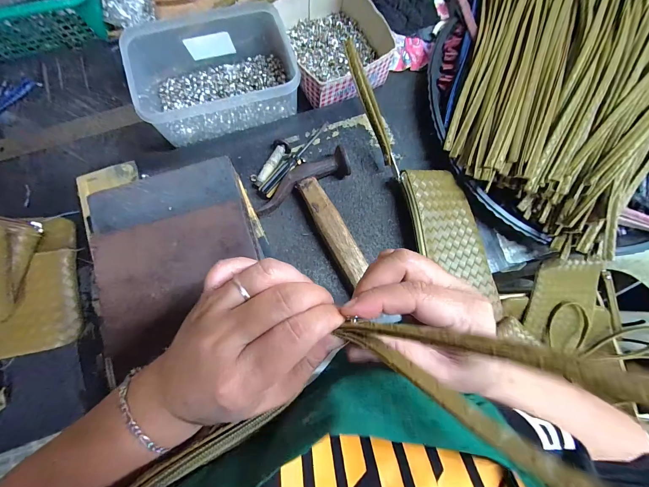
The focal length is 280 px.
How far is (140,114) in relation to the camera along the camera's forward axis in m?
0.323

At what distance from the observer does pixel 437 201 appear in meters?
0.355

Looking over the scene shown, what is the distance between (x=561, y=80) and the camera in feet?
1.173

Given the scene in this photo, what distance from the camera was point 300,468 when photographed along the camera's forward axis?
0.473 feet

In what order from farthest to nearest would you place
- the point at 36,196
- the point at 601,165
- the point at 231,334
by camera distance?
the point at 36,196, the point at 601,165, the point at 231,334

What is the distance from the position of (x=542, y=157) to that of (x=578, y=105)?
8.1cm

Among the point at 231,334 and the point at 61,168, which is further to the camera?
the point at 61,168

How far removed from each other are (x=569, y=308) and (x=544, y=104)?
0.370 meters

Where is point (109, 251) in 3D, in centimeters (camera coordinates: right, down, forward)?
(-18.8, 0.7, 24.9)

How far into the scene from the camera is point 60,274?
1.064 feet

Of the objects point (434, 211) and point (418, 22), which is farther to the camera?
point (418, 22)

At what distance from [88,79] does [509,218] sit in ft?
2.010

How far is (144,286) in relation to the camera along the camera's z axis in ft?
0.803

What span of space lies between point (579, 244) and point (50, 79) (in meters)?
0.736

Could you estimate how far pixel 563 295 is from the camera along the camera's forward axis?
0.506m

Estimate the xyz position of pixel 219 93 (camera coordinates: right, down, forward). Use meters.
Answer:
(-0.150, -0.214, 0.405)

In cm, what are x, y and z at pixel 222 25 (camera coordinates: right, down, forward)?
(-14.8, -31.5, 41.2)

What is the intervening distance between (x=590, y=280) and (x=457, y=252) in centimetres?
34.9

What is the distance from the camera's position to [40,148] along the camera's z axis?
1.265 ft

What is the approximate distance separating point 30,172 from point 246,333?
0.454m

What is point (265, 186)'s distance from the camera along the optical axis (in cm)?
35.5

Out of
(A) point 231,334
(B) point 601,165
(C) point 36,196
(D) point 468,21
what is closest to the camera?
(A) point 231,334
